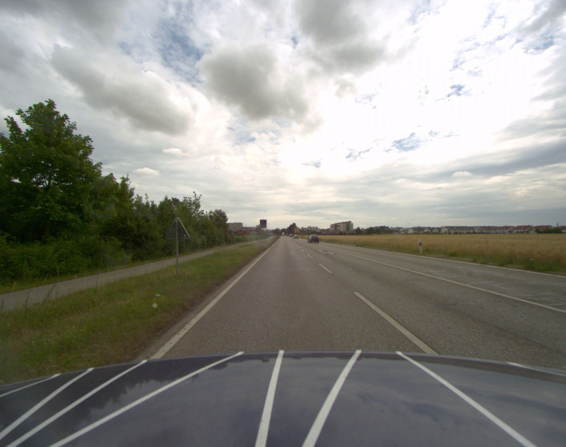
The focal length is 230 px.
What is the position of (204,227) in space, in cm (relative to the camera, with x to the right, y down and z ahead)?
(-1077, 58, 3118)

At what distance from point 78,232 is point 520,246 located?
2350 cm

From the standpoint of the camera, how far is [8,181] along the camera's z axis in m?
10.6

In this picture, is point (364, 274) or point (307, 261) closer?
point (364, 274)

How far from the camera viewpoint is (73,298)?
596 centimetres

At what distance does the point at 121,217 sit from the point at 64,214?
4.48m

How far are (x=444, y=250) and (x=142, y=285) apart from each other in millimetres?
16916

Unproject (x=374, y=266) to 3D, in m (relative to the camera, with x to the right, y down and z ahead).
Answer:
(4.51, 2.14, 11.15)

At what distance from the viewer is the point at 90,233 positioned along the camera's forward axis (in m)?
14.6

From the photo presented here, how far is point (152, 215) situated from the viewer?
62.5 feet

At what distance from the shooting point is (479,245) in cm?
1343

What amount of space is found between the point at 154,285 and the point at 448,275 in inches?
408

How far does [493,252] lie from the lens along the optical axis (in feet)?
37.7

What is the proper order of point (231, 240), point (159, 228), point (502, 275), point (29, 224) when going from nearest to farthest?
point (502, 275), point (29, 224), point (159, 228), point (231, 240)

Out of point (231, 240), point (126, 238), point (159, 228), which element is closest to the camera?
point (126, 238)

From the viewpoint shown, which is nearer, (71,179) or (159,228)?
(71,179)

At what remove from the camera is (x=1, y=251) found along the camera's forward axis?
822cm

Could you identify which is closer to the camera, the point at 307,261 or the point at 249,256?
the point at 307,261

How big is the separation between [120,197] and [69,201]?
6794 mm

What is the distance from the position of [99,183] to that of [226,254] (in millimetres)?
8287

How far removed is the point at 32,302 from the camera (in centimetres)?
617

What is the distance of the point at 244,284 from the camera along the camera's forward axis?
302 inches

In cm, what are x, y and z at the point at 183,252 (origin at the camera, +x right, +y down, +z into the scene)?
(-960, 281, 2179)
